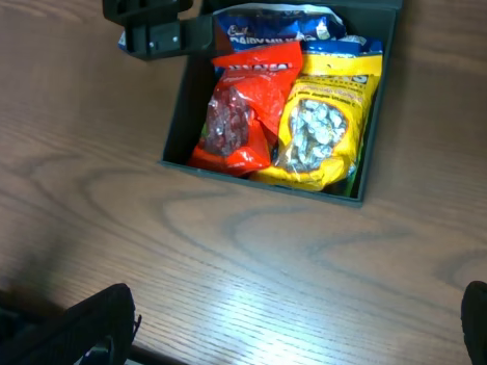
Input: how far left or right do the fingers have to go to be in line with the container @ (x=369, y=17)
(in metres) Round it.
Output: 0.07 metres right
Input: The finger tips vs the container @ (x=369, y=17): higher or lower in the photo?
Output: lower
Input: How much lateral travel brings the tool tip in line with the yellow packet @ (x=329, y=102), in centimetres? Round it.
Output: 3 centimetres right
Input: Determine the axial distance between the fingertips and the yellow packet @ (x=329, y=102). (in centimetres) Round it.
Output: 25 centimetres
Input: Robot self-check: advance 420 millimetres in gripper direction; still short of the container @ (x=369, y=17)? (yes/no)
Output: no
